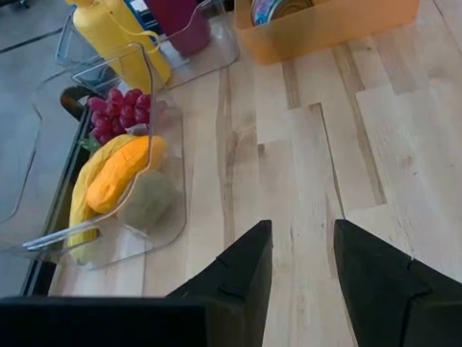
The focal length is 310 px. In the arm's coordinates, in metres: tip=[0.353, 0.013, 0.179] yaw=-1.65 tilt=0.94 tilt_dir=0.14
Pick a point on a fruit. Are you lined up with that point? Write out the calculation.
Fruit: at (143, 101)
Spot straight below the gripper: (353, 312)
Offset right in the image ≈ -0.247 m
Offset up in the image ≈ 0.273 m
Image right, in the arm's axes = (cos(yaw), sin(yaw)) = (cos(-1.65), sin(-1.65)) = (-0.079, -0.997)
Image up, in the arm's axes = (-sin(yaw), cos(yaw)) = (0.997, -0.079)
Move = offset right * image right + offset up * image up = -0.247 * (-0.079, -0.997) + 0.273 * (0.997, -0.079) = (0.292, 0.225) m
Goal = tip + move = (0.353, 0.013) + (0.292, 0.225) = (0.645, 0.238) m
Length of the move = sqrt(0.292^2 + 0.225^2) = 0.369 m
Lined up (within 0.02 m)? 0.369 >= 0.02, so no
